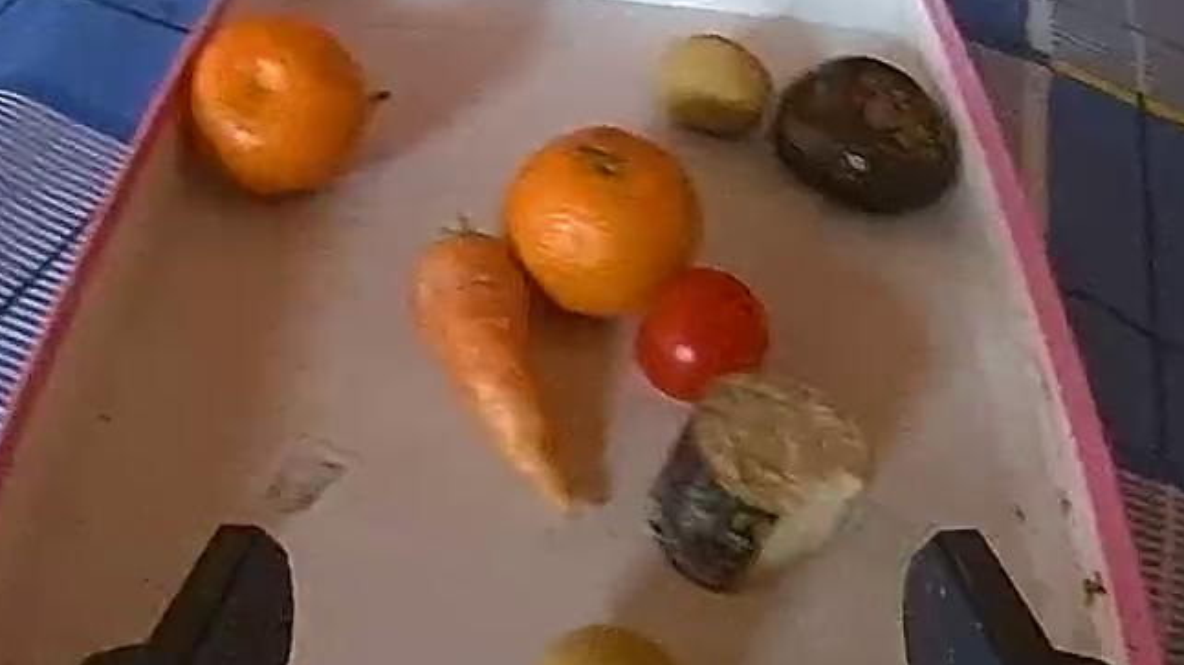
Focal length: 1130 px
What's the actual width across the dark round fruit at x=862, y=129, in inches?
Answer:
About 2 inches
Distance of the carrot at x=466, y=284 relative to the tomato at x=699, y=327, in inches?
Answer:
About 2 inches
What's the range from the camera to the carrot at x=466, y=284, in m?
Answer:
About 0.22 meters
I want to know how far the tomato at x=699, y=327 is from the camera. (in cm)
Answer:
About 21 centimeters
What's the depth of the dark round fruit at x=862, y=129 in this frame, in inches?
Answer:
About 10 inches
